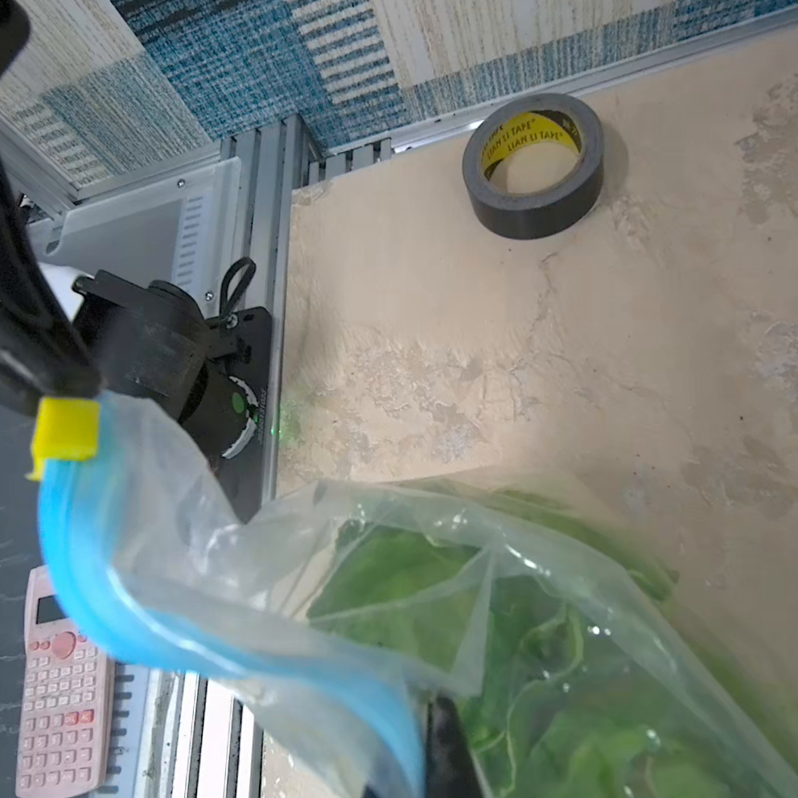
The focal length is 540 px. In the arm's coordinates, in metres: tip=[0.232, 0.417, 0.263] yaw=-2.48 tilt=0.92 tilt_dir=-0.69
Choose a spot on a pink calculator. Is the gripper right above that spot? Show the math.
Pink calculator: pixel (65, 711)
Where the gripper would land: (540, 715)
Gap right in the image ≈ -0.336 m
Gap up in the image ≈ -0.001 m
Image right, in the arm's axes = (cos(yaw), sin(yaw)) = (cos(-2.48), sin(-2.48)) = (-0.789, -0.614)
Image up, in the arm's axes = (-sin(yaw), cos(yaw)) = (0.614, -0.789)
Move = gap right * image right + gap up * image up = -0.336 * (-0.789, -0.614) + (-0.001) * (0.614, -0.789) = (0.264, 0.207) m
Goal = tip + move = (0.232, 0.417) + (0.264, 0.207) = (0.496, 0.624) m
Length of the move = sqrt(0.264^2 + 0.207^2) = 0.335 m
Lined up (within 0.02 m)? 0.335 >= 0.02, so no
